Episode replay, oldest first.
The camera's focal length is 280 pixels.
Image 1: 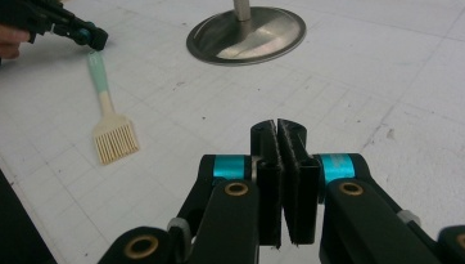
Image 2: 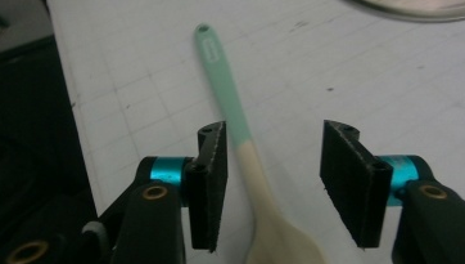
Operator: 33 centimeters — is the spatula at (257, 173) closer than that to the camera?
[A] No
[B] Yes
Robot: B
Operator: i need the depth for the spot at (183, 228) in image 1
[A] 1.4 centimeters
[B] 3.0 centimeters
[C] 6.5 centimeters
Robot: C
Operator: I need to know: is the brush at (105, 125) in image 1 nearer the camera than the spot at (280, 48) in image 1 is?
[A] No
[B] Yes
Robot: B
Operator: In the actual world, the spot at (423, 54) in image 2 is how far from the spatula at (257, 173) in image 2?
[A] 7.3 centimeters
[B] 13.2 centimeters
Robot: B
